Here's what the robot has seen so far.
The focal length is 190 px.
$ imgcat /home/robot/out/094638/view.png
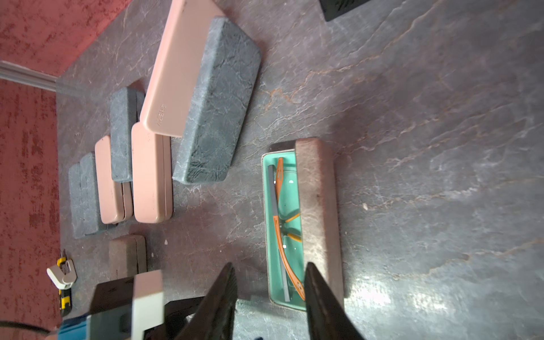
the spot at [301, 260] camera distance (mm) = 215
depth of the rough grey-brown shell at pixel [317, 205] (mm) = 164
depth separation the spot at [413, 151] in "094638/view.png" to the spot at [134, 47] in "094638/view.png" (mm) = 229
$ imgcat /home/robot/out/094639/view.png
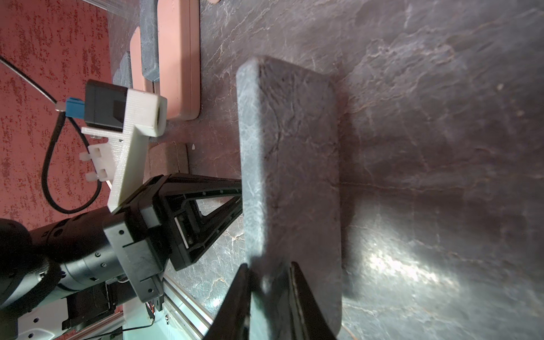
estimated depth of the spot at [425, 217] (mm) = 114
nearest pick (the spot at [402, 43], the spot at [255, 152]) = spot at [255, 152]
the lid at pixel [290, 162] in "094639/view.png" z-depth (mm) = 98
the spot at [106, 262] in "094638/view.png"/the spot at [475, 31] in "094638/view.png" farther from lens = spot at [106, 262] in "094638/view.png"
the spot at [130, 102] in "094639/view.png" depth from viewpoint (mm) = 140
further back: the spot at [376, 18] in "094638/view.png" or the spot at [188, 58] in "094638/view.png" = spot at [188, 58] in "094638/view.png"
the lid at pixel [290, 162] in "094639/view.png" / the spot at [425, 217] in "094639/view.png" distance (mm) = 90
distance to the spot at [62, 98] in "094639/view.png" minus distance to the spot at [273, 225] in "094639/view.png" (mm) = 479
